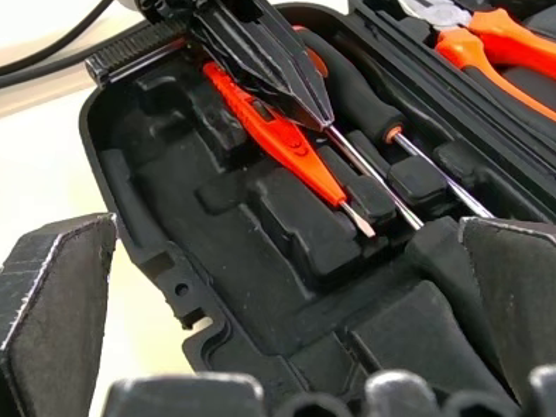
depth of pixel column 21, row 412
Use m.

About 0.060 metres.

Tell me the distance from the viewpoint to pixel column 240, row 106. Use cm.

About 24.8 centimetres.

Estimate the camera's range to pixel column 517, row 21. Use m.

About 0.286 metres.

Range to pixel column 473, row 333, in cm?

About 18.6 centimetres.

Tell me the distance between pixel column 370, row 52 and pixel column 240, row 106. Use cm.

About 6.9 centimetres.

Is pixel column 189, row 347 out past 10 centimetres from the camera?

Yes.

